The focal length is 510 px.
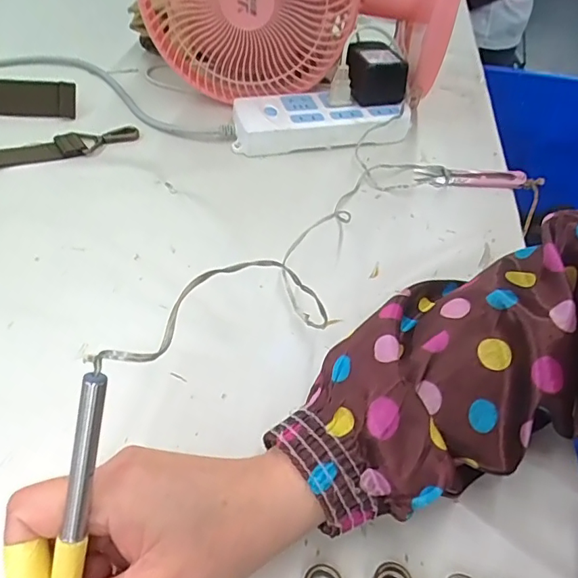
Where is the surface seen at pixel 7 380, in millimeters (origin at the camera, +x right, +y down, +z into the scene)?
(-175, 56, 314)

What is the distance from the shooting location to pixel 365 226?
43.7 centimetres

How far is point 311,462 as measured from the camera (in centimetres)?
23.4

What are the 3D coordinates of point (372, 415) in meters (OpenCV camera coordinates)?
(0.038, 0.058, 0.231)

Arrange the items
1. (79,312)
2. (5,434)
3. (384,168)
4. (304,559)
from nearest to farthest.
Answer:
(304,559), (5,434), (79,312), (384,168)

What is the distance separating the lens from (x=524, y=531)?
268mm

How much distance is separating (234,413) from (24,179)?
0.970 feet

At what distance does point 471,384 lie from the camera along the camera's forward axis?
26.5 cm

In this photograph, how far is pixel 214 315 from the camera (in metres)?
0.357

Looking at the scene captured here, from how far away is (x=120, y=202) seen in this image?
17.45 inches

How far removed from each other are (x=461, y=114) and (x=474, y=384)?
0.446m

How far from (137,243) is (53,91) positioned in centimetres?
24.9

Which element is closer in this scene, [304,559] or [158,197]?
[304,559]

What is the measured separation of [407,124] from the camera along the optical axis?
540mm

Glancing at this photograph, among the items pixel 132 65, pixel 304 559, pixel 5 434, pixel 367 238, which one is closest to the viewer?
pixel 304 559

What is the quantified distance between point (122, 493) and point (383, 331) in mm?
142

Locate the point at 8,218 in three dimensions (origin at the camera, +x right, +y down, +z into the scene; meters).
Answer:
(-0.229, -0.057, 0.413)

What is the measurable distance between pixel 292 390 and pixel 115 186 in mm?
263

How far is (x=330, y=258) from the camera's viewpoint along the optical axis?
0.414m

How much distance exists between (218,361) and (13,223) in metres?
0.218

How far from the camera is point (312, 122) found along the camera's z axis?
51.1cm

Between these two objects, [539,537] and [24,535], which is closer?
[24,535]
